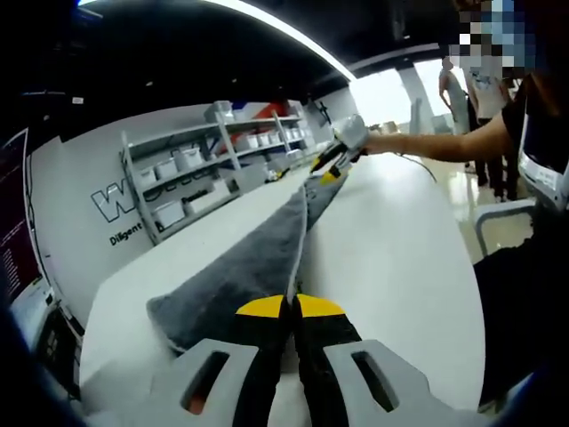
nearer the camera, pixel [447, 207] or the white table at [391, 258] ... the white table at [391, 258]
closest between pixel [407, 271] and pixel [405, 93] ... pixel [407, 271]
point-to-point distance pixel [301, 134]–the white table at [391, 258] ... 192.8 inches
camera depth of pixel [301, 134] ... 181.2 inches
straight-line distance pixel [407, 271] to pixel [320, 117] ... 101.4 inches
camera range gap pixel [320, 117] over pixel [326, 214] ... 76.1 inches
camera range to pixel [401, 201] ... 11.8 inches
